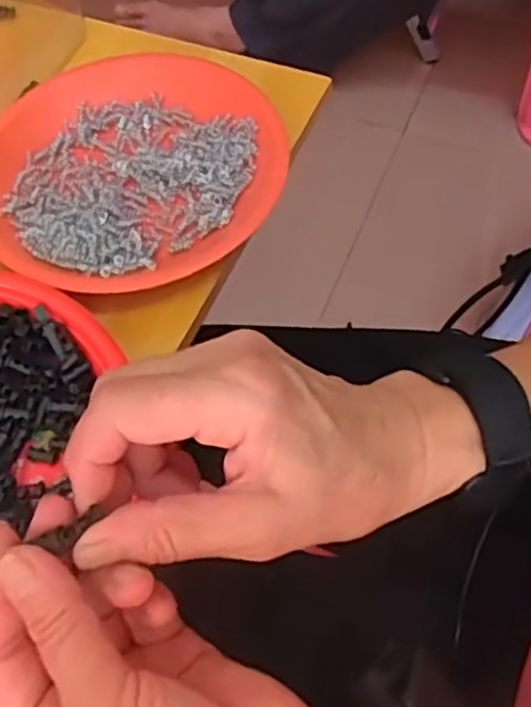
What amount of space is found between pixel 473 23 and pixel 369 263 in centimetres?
62.2

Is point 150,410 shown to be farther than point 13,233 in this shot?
No

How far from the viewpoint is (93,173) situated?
0.468 meters

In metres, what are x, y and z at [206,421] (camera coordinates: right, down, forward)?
(-0.019, 0.020, 0.237)

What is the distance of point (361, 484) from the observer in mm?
258

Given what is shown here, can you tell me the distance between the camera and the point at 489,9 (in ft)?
4.228

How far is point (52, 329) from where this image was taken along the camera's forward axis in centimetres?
39.1

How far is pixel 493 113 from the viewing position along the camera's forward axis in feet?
3.911

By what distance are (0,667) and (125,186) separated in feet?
0.969

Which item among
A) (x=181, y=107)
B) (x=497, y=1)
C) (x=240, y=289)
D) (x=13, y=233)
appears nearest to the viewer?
(x=13, y=233)

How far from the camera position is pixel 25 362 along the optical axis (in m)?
0.390

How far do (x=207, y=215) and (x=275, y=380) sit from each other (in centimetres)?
22.5

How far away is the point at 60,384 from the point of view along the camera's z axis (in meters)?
0.384

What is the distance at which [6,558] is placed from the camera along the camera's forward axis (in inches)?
9.30

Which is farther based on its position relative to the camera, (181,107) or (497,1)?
(497,1)

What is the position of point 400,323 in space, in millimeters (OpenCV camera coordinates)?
(175, -44, 961)

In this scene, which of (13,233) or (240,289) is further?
(240,289)

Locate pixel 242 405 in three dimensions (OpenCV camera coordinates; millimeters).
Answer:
(-8, 15, 236)

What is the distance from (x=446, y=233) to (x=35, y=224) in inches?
25.38

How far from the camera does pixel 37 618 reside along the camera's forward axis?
9.31 inches

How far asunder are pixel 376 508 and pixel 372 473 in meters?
0.016

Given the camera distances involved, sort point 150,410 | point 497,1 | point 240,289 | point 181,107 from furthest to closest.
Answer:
point 497,1 > point 240,289 > point 181,107 > point 150,410

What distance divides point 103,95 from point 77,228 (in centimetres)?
12.2
